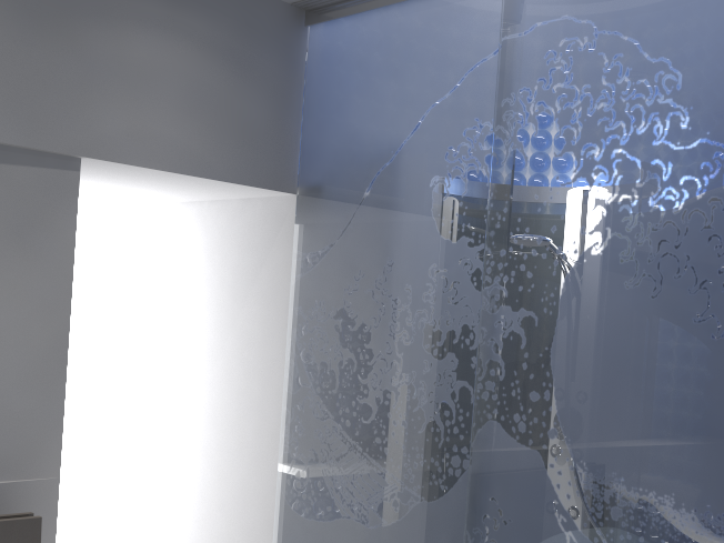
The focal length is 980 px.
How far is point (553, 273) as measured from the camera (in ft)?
9.93

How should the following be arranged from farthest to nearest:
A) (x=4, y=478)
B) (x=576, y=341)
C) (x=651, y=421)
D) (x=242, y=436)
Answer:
(x=242, y=436) → (x=4, y=478) → (x=576, y=341) → (x=651, y=421)

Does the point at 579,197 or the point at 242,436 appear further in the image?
the point at 242,436

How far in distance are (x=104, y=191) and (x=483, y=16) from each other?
76.8 inches

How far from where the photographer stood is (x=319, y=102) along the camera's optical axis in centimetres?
394

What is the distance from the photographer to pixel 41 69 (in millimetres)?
3244

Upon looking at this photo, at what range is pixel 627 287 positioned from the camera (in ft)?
9.30

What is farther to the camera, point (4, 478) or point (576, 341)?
point (4, 478)

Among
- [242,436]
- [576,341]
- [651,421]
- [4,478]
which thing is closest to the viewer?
[651,421]

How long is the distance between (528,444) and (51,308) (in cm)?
164

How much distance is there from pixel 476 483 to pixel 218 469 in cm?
152

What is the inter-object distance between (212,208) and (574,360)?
2092 millimetres

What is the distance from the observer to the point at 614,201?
289cm

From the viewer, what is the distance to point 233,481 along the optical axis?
420 centimetres

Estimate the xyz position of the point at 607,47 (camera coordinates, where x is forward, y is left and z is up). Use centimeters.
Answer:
(296, -72, 66)

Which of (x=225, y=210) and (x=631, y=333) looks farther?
(x=225, y=210)

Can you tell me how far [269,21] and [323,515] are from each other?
194 cm

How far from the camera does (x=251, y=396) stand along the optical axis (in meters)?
4.16

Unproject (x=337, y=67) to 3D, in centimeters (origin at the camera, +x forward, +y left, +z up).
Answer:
(388, 10, 79)

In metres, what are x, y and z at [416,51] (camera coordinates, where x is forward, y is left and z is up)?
(3.57, -0.20, 0.78)

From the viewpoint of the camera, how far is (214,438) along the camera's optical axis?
4.33 meters

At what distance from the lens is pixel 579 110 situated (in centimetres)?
301

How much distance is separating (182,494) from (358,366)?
1337 millimetres
